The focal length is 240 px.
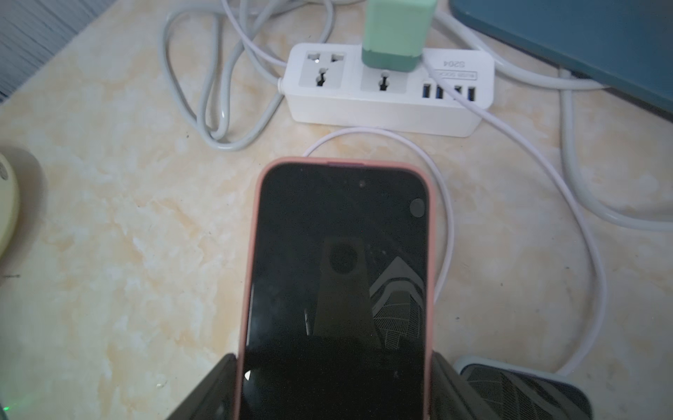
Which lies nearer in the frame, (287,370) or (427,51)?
(287,370)

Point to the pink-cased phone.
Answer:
(339, 254)

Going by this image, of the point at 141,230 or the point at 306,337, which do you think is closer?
the point at 306,337

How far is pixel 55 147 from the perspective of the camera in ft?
0.81

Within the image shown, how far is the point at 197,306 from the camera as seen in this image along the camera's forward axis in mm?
190

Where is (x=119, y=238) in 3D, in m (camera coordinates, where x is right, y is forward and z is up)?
(-0.193, 0.213, -0.014)

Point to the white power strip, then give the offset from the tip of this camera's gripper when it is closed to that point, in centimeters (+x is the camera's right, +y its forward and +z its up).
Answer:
[386, 102], offset (3.6, 8.3, 13.5)

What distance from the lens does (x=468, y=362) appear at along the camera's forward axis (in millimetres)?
153

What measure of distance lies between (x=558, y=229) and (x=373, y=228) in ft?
0.55

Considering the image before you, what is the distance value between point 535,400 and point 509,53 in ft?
0.81

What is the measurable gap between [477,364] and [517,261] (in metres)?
0.07

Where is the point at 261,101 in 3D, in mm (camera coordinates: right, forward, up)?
(-68, 226, 107)

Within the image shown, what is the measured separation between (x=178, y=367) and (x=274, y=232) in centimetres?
16.9

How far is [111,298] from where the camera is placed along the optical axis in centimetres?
20.1

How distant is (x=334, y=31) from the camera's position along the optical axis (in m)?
0.23

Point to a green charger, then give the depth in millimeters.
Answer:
(398,32), 155 millimeters

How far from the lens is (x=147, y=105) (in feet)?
0.80

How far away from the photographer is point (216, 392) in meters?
0.07

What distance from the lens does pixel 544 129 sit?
0.18m

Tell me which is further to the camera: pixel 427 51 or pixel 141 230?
pixel 141 230
